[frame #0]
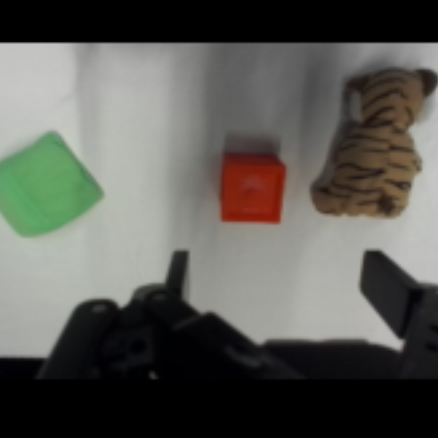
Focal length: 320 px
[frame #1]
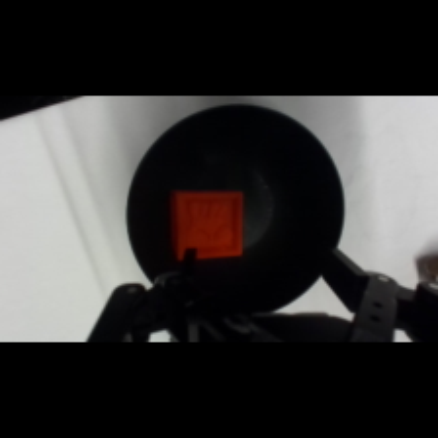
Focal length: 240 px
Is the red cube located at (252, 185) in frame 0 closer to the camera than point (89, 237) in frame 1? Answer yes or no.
No.
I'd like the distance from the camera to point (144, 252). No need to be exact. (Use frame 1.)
206mm.
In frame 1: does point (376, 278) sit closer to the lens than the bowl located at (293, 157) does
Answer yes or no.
Yes.
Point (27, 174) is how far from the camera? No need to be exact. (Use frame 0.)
306mm.
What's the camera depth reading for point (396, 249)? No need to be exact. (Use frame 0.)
373mm.
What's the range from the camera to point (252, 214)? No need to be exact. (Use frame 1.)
252mm.
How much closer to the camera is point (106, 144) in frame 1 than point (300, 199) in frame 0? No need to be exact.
118mm.
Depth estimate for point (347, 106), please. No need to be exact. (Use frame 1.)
238mm.
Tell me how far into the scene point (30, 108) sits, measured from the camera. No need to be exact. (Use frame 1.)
225mm.
